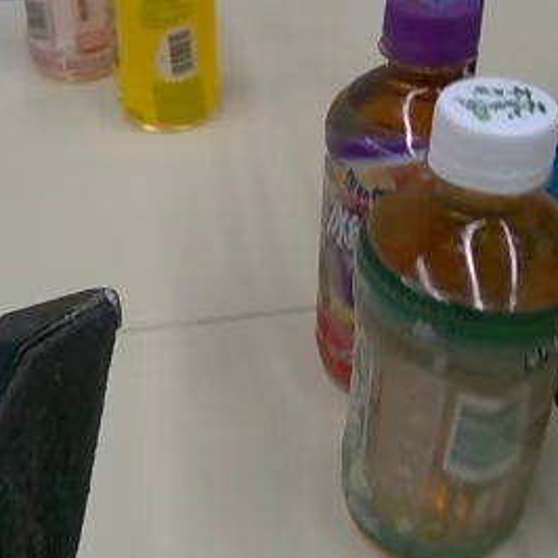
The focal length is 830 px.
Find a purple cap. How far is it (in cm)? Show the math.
Position in the image: (431, 19)
Endpoints: (385, 18), (479, 29)
Apparent span = √((479 − 385)² + (29 − 18)²) = 95 px
True span ≈ 2.8 cm
Distance from the camera = focal length × true span ÷ apparent span = 830 × 2.8 ÷ 95 = 24.5 cm
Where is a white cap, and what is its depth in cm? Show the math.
Position in the image: (496, 124)
Endpoints: (432, 126), (556, 144)
Apparent span = √((556 − 432)² + (144 − 126)²) = 125 px
True span ≈ 2.9 cm
Distance from the camera = focal length × true span ÷ apparent span = 830 × 2.9 ÷ 125 = 19.3 cm
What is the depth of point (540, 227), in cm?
20.6
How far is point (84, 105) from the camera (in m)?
0.50
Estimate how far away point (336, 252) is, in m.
0.29
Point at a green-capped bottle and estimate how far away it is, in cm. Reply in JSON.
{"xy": [468, 261], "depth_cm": 20.1}
